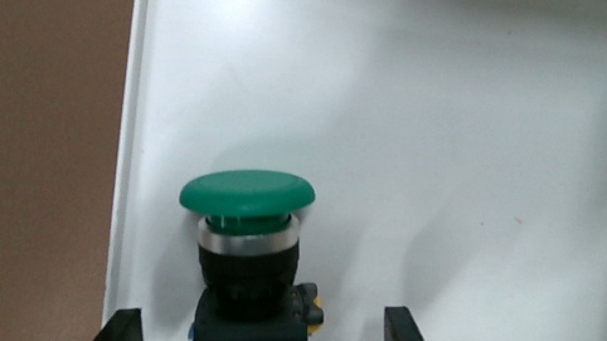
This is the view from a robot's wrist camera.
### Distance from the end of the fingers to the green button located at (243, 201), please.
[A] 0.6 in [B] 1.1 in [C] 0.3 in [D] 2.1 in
D

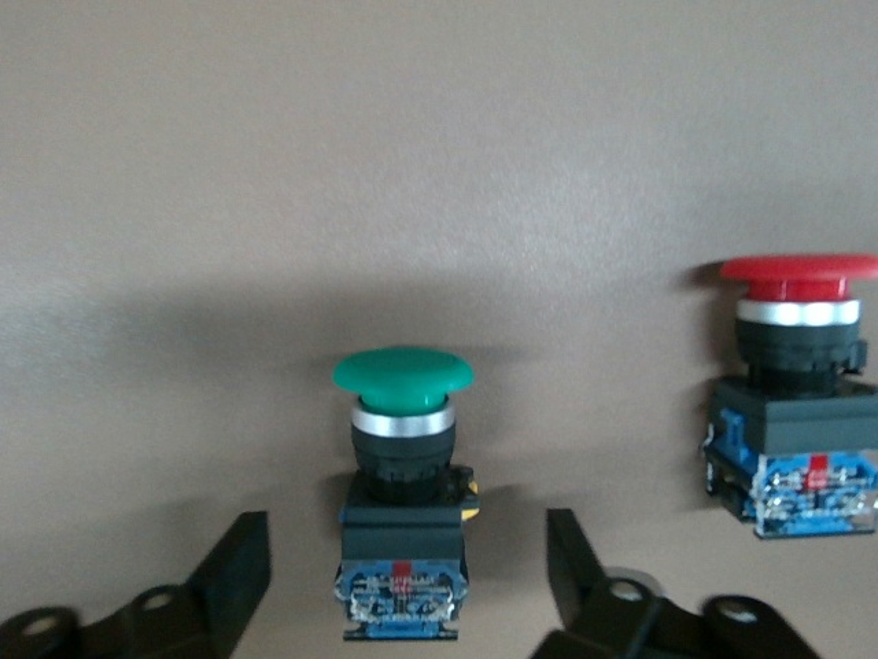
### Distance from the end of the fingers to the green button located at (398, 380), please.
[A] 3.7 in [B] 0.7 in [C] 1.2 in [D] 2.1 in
D

